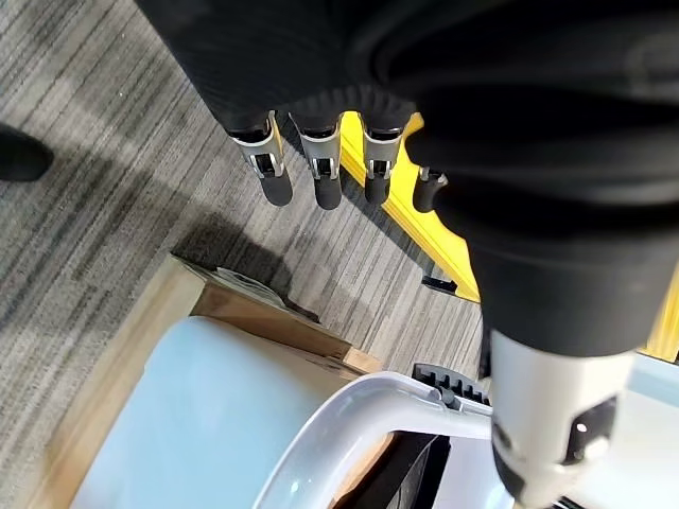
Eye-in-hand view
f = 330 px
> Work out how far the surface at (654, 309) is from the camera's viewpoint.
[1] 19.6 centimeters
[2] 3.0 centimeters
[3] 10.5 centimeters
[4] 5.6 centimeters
4
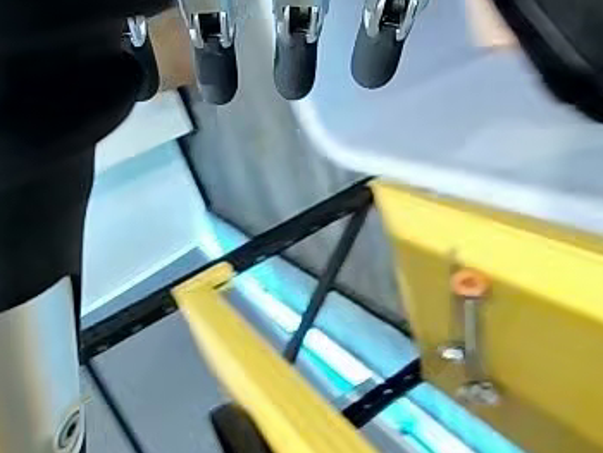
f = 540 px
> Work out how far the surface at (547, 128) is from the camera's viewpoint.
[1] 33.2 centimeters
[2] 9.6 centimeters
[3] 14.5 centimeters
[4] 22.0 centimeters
1
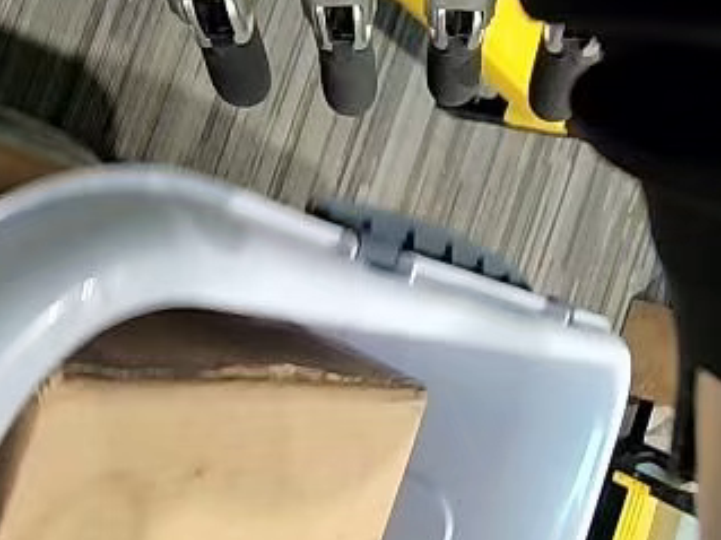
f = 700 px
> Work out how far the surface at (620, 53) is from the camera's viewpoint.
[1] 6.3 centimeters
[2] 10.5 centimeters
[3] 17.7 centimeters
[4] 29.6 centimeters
1
